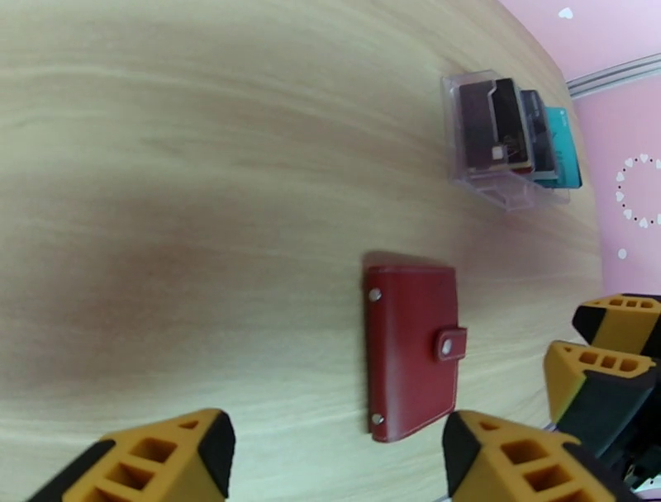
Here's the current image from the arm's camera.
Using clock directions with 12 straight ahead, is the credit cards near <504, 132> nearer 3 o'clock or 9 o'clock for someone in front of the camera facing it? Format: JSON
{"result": "9 o'clock"}
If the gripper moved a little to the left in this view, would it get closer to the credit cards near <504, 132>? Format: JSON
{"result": "no"}
